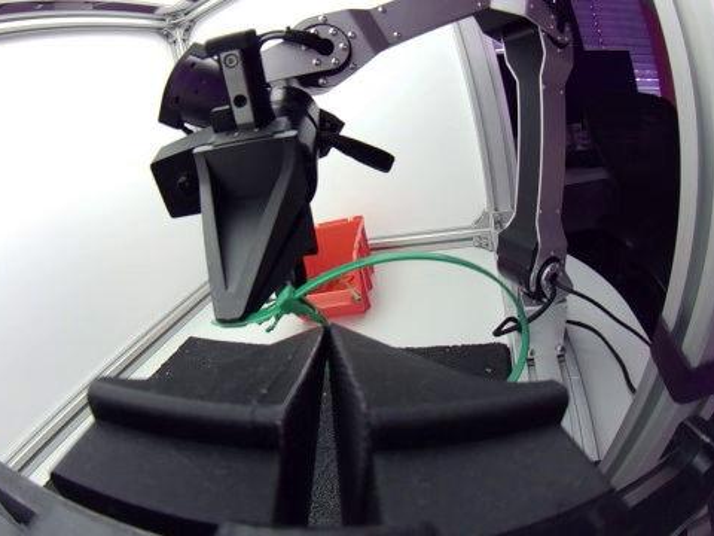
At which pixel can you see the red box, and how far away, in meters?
(339, 244), 0.742 meters

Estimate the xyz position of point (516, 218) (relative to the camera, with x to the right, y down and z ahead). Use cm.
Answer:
(17.4, -5.1, 33.4)

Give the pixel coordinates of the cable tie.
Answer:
[438, 258]

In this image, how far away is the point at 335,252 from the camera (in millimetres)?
751

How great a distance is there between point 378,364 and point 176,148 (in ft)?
0.562

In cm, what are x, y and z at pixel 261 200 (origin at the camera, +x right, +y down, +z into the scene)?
(-4.0, -2.8, 13.5)

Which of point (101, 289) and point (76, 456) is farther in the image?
point (101, 289)

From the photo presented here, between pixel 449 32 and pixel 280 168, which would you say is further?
pixel 449 32

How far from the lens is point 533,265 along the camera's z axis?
0.318 metres

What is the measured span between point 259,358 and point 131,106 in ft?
2.769

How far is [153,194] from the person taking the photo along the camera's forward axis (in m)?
0.693

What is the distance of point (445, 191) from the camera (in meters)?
0.744

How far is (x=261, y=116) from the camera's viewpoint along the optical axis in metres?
0.136

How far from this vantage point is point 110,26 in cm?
48.5

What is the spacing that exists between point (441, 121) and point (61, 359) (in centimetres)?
92.3

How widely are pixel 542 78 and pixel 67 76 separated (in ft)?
2.722

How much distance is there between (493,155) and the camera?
643 millimetres

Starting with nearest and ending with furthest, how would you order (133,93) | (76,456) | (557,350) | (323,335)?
(76,456)
(323,335)
(557,350)
(133,93)

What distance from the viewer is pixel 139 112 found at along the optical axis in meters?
0.629
